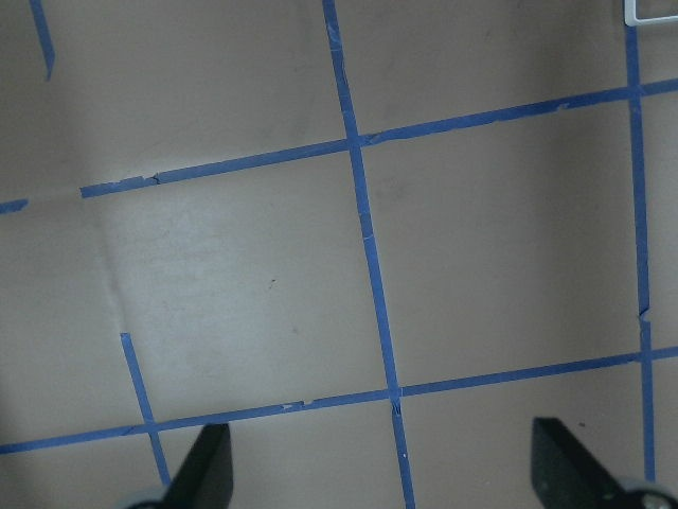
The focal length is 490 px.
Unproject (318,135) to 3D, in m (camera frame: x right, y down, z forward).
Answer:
(-0.023, -0.100, 0.424)

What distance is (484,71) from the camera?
1.342 ft

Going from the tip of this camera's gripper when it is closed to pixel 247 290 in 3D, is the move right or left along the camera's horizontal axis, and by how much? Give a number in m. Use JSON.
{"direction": "left", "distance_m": 0.102}

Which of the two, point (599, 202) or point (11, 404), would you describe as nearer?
point (599, 202)

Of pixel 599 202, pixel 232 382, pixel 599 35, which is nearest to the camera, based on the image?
pixel 599 35

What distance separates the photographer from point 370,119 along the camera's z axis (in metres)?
0.420

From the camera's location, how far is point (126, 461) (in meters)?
0.500

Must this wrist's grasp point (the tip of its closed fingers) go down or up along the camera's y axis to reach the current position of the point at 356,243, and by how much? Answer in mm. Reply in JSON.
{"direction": "up", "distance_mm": 67}

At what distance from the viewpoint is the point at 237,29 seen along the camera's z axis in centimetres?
40.7

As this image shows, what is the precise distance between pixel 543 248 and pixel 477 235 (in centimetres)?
6.1

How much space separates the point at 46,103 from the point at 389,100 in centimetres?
29.7

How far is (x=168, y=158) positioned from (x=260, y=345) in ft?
0.624

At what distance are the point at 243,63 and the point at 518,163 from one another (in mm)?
251

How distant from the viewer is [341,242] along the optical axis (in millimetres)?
444

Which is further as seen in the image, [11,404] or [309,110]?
[11,404]

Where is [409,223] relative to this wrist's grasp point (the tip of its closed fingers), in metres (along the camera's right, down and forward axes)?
(0.047, -0.085, 0.279)

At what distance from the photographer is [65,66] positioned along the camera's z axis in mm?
416

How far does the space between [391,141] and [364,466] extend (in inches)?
12.60

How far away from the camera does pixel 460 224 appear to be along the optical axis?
1.436ft

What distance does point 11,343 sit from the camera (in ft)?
1.555

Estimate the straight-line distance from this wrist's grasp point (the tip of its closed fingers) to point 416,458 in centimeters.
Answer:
36.7

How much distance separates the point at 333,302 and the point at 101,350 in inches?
9.07

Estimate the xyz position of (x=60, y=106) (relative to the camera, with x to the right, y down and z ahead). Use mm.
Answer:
(-247, -126, 424)

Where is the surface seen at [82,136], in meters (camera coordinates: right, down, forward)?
(-0.231, -0.101, 0.429)

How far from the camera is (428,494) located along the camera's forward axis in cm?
49.9

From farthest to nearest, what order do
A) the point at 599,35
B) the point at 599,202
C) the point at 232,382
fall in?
the point at 232,382 > the point at 599,202 > the point at 599,35
